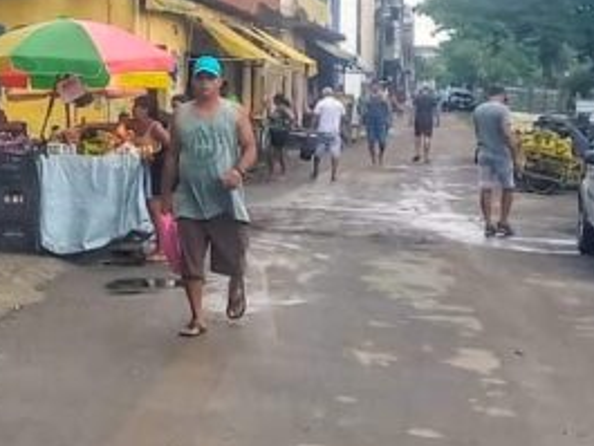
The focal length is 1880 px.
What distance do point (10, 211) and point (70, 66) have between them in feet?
6.10

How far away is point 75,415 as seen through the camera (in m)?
10.2

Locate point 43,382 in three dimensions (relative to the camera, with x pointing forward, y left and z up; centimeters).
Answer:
(1121, 152, -95)

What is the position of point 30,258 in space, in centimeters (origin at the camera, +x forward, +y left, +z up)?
(1835, 261, -34)

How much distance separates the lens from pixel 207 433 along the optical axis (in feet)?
32.2

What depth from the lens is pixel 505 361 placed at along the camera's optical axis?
12.8 metres

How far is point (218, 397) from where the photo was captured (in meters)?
10.9

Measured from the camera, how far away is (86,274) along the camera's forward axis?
17433 mm

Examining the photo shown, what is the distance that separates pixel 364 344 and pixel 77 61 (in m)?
5.56

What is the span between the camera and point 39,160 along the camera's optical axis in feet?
60.9

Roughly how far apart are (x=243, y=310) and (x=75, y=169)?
16.6 feet

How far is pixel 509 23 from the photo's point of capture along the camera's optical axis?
56.2 meters

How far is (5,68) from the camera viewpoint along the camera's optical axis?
18.3m

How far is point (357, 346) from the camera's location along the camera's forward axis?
43.5ft

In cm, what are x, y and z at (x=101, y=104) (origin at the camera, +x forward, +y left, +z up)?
(2690, 278, 171)

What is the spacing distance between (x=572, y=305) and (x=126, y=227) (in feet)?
15.4
